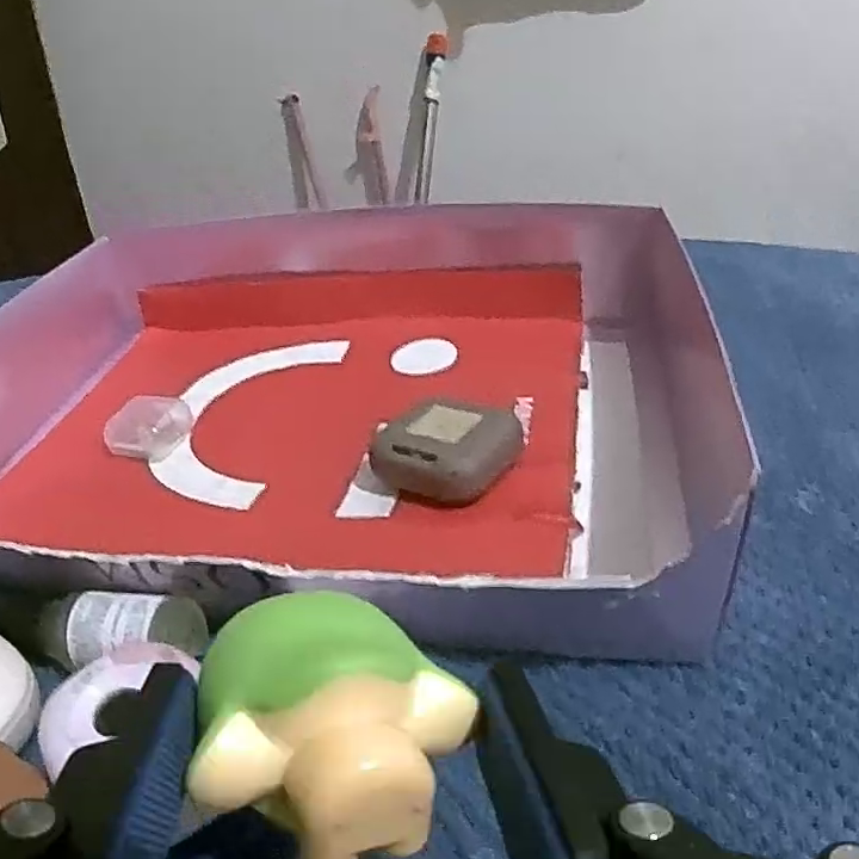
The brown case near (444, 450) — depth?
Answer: Close to 25.2cm.
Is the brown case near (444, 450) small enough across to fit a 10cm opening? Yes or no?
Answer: Yes
